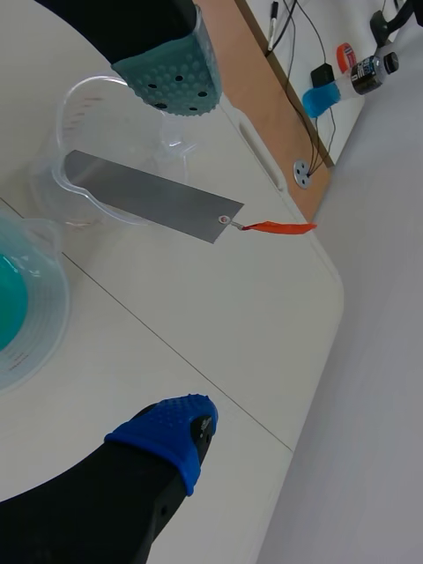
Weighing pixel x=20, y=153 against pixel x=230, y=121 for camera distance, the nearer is pixel x=20, y=153.
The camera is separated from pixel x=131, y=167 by 10.8 inches.
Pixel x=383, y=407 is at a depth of 19.3 inches.
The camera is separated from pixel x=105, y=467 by 3.3 inches.
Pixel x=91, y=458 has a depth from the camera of 3.4 inches.
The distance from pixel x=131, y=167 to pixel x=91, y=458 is 9.3 inches.
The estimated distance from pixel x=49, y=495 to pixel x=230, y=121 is 16.4 inches.
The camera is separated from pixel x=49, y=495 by 2.9 inches.
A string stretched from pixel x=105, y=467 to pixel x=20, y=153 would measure 10.0 inches.
